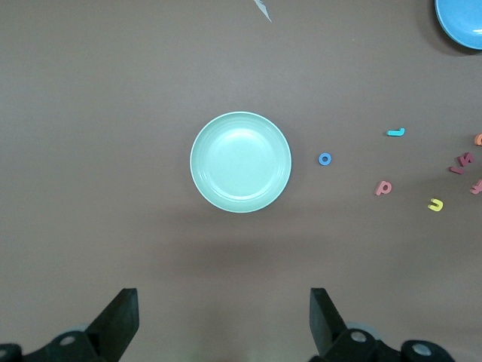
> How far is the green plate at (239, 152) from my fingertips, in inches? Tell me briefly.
Distance from the fingertips to the green plate: 17.2 in.
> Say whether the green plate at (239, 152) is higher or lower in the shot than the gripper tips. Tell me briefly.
The green plate at (239, 152) is higher in the shot.
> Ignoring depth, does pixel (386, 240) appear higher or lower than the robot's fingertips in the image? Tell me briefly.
In the image, pixel (386, 240) appears higher than the robot's fingertips.
